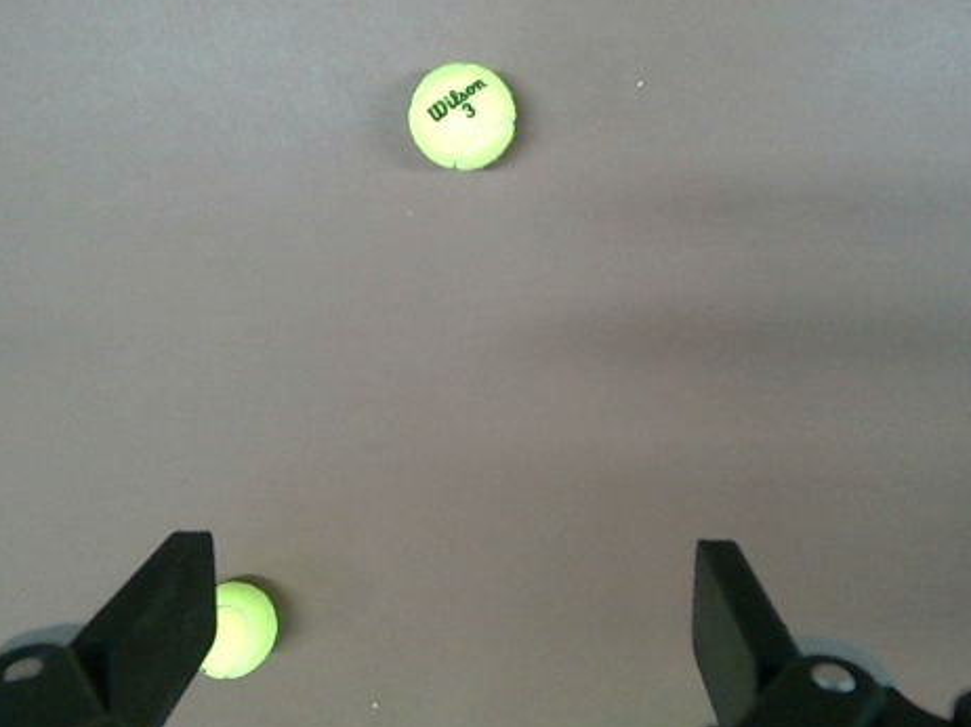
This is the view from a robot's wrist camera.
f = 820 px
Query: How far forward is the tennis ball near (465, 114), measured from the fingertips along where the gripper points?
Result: The tennis ball near (465, 114) is 0.35 metres ahead.
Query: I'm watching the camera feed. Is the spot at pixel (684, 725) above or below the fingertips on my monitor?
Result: The spot at pixel (684, 725) appears below the fingertips in the photo.
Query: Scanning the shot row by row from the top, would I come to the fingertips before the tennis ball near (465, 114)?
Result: No.
